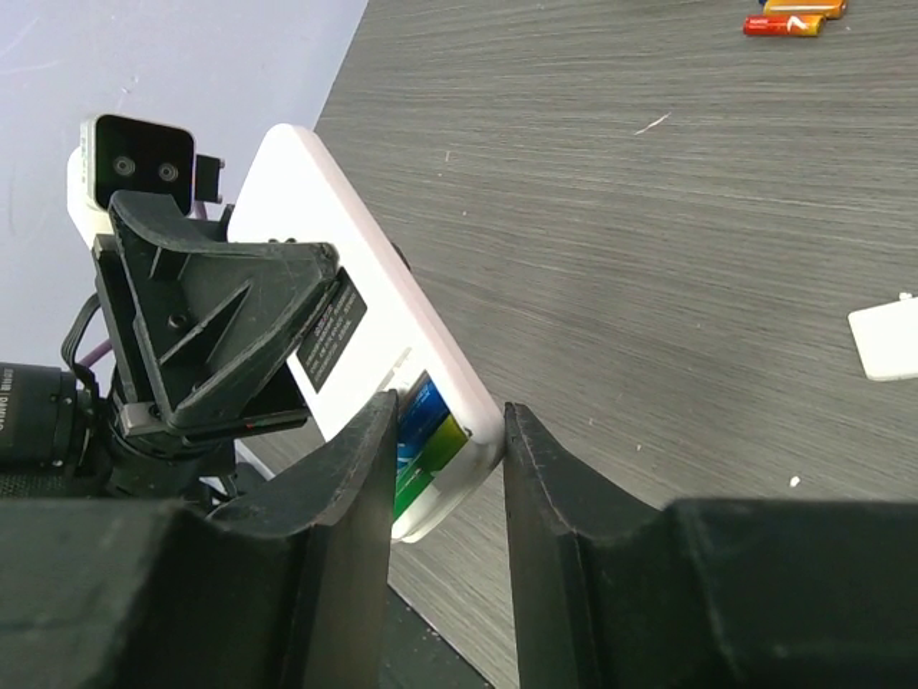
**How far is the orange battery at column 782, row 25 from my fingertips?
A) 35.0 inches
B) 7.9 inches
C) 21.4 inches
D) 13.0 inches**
D

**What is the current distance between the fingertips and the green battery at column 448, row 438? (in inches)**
0.5 inches

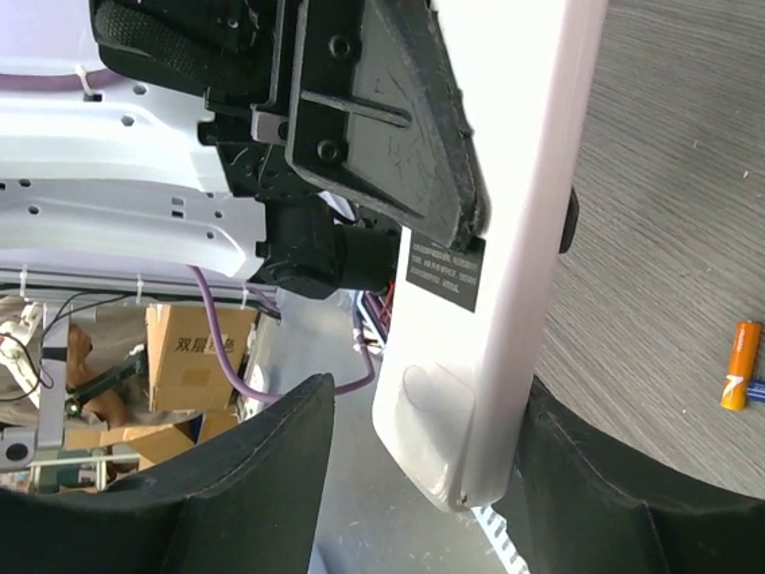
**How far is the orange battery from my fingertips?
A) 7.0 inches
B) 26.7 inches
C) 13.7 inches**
A

